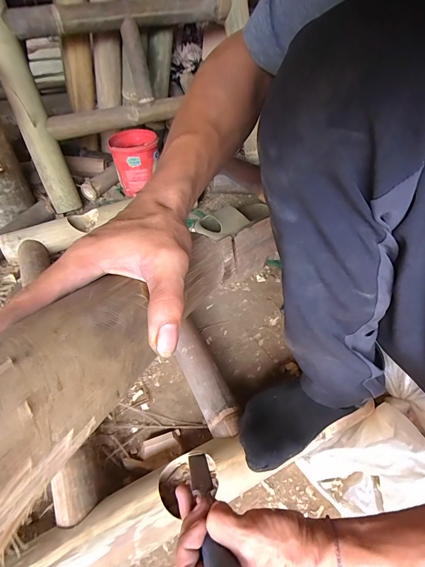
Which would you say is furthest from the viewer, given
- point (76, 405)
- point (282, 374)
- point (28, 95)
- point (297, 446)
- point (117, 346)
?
point (28, 95)

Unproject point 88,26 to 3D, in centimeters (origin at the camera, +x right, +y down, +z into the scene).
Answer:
(-30.8, -63.8, 75.3)

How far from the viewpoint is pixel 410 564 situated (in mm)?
206

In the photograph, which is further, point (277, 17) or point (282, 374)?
point (282, 374)

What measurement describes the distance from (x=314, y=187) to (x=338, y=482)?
446 mm

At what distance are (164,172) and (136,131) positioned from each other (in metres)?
0.776

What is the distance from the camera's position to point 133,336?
0.172 meters

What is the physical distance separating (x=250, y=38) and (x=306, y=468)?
552 millimetres

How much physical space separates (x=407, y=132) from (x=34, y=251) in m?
0.710

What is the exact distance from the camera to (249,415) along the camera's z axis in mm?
419

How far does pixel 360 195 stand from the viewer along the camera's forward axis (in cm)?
18.5

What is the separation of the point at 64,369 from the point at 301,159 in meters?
0.169

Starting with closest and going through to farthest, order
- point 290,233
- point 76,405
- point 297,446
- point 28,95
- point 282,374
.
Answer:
1. point 76,405
2. point 290,233
3. point 297,446
4. point 282,374
5. point 28,95

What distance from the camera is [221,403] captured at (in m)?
0.457

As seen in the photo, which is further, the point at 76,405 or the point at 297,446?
the point at 297,446

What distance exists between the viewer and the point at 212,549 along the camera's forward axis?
0.244m

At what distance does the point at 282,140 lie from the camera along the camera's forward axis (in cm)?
18.1

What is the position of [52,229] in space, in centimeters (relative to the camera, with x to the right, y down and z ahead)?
(-37.6, -12.7, 71.2)

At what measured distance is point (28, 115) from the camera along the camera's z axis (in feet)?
2.344

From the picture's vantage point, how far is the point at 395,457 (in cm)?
37.2

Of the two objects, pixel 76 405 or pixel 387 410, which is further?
pixel 387 410

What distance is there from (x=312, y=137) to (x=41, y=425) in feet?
0.626

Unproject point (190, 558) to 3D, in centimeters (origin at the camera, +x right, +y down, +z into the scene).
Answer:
(-1.8, 22.3, 24.6)
